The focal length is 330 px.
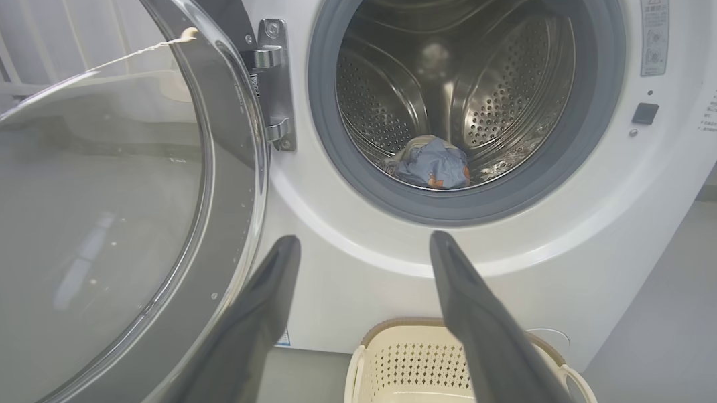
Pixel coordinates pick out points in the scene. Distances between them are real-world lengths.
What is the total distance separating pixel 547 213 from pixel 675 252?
736 millimetres

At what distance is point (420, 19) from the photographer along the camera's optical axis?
57.0 cm

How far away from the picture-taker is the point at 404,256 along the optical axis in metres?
0.448

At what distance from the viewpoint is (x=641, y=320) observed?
2.056 ft

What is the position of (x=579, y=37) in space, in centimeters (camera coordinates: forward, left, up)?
(30.3, -22.3, 16.6)

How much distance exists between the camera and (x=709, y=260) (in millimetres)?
781

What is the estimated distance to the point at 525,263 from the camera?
0.415 meters

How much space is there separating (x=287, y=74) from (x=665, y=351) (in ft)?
2.606

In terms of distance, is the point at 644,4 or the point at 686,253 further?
the point at 686,253

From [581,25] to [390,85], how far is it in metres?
0.391

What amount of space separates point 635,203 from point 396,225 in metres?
0.277

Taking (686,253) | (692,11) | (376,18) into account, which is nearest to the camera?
(692,11)

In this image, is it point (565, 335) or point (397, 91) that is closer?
point (565, 335)

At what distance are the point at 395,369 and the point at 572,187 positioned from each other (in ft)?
1.177

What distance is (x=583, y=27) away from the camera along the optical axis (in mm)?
291

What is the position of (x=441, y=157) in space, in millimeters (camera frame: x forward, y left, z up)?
(474, -122, 65)

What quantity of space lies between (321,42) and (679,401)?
0.753 meters

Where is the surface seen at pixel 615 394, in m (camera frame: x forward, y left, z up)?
(0.502, -0.412, -0.312)

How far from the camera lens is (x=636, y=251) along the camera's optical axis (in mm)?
382

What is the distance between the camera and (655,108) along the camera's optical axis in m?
0.309

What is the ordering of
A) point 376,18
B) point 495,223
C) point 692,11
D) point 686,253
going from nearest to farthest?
point 692,11 < point 495,223 < point 376,18 < point 686,253

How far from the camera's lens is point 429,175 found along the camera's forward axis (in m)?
0.472

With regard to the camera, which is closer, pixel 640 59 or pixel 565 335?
pixel 640 59
